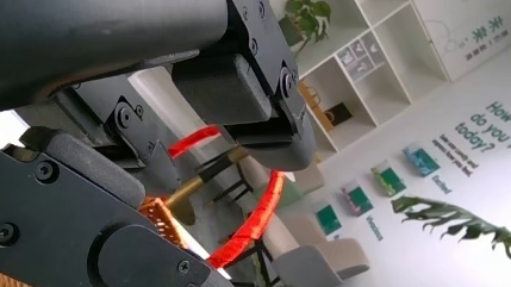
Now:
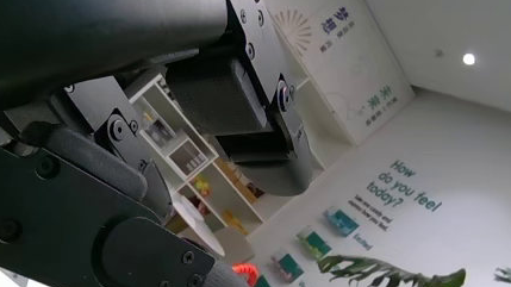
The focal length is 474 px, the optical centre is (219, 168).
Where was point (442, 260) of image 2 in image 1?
out of view
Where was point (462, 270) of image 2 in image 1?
out of view
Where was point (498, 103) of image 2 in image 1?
out of view
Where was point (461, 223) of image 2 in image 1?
out of view
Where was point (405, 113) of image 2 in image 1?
out of view
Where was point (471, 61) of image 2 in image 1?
out of view
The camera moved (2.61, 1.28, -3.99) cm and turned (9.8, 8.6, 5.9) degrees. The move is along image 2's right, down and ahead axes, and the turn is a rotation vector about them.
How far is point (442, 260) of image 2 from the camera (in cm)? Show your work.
Same point in image 1: out of view, so can't triangulate
Estimated depth ≈ 282.2 cm
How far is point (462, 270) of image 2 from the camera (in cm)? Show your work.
Same point in image 1: out of view, so can't triangulate
Estimated depth ≈ 190.0 cm
